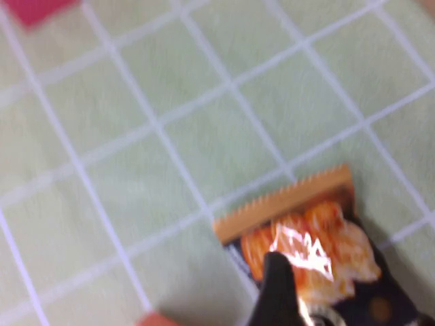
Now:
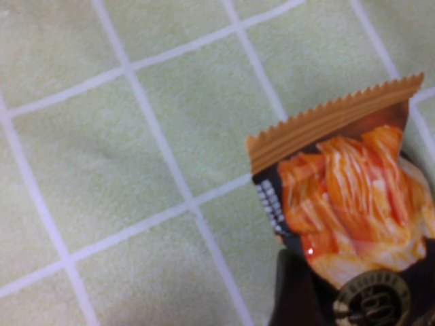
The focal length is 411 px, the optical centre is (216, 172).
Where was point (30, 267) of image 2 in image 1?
[100, 263]
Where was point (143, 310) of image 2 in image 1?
[178, 290]
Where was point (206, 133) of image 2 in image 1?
[214, 160]
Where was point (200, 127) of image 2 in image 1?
[210, 156]
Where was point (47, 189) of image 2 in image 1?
[108, 209]
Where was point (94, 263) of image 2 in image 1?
[142, 258]
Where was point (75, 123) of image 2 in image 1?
[124, 163]
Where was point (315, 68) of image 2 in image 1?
[293, 105]
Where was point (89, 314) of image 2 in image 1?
[141, 294]
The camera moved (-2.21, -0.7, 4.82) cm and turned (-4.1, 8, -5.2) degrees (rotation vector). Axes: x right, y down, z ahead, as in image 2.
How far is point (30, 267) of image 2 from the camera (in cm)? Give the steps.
Same point in image 1: (100, 263)
Lens distortion: small
Without the rotation = (100, 263) rotated by (4.1, -8, 5.2) degrees = (30, 223)
Shift in y = 223 − 267 = -44 px
Pixels from centre = 223 − 172 = 51 px
Depth = (focal length × move down − pixels from centre × move ahead) ÷ shift = (411 × (-0.7) − 51 × 4.82) ÷ (-44) = (-287.7 − 245.82) ÷ (-44) = -533.52 ÷ (-44) = 12.1 cm
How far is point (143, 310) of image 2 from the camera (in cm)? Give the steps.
Same point in image 1: (178, 290)
Lens distortion: small
Without the rotation = (178, 290) rotated by (4.1, -8, 5.2) degrees = (111, 255)
Shift in y = 255 − 310 = -55 px
Pixels from centre = 255 − 172 = 83 px
Depth = (focal length × move down − pixels from centre × move ahead) ÷ shift = (411 × (-0.7) − 83 × 4.82) ÷ (-55) = (-287.7 − 400.06) ÷ (-55) = -687.76 ÷ (-55) = 12.5 cm
